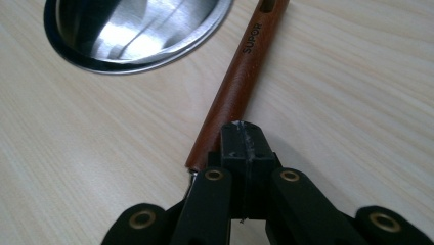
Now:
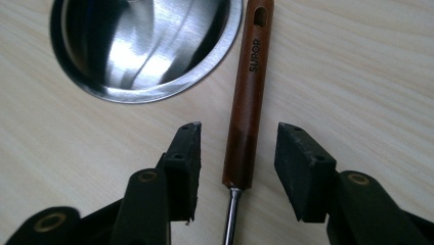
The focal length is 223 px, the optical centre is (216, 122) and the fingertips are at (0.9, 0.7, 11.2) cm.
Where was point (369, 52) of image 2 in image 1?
[360, 51]
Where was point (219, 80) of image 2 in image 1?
[196, 61]
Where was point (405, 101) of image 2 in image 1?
[398, 105]
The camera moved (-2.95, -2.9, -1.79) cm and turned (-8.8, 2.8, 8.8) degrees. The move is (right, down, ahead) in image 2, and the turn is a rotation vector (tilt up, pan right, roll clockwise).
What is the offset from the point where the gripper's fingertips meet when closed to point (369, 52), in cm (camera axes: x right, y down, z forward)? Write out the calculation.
In image 1: (360, 51)
Lens distortion: small
Without the rotation = (360, 51) rotated by (8.8, -2.8, -8.8) degrees = (339, -8)
Parallax in y = -8 - 52 = -60 px
Pixels from centre = -8 - 122 = -130 px
Depth = (focal length * move down - pixels from centre * move ahead) / parallax = (223 * (-2.9) - (-130) * (-1.79)) / (-60) = (-646.7 - 232.7) / (-60) = -879.4 / (-60) = 14.7 cm
Right of the camera = (x - centre x) * depth / focal length = (369 - 216) * 14.7 / 223 = 10.1 cm
Down from the camera = (y - centre y) * depth / focal length = (52 - 122) * 14.7 / 223 = -4.6 cm
Offset = (right, down, depth) - fingertips = (10.1, -4.6, 14.7) - (0.9, 0.7, 11.2) = (9.2, -5.3, 3.5) cm
Between the fingers? no
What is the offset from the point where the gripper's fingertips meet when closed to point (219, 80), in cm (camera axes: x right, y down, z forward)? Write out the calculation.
In image 1: (196, 61)
Lens distortion: small
Without the rotation = (196, 61) rotated by (8.8, -2.8, -8.8) degrees = (171, 27)
Parallax in y = 27 - 80 = -53 px
Pixels from centre = 27 - 122 = -95 px
Depth = (focal length * move down - pixels from centre * move ahead) / parallax = (223 * (-2.9) - (-95) * (-1.79)) / (-53) = (-646.7 - 170.05) / (-53) = -816.75 / (-53) = 15.4 cm
Right of the camera = (x - centre x) * depth / focal length = (219 - 216) * 15.4 / 223 = 0.2 cm
Down from the camera = (y - centre y) * depth / focal length = (80 - 122) * 15.4 / 223 = -2.9 cm
Offset = (right, down, depth) - fingertips = (0.2, -2.9, 15.4) - (0.9, 0.7, 11.2) = (-0.7, -3.6, 4.2) cm
Between the fingers? no
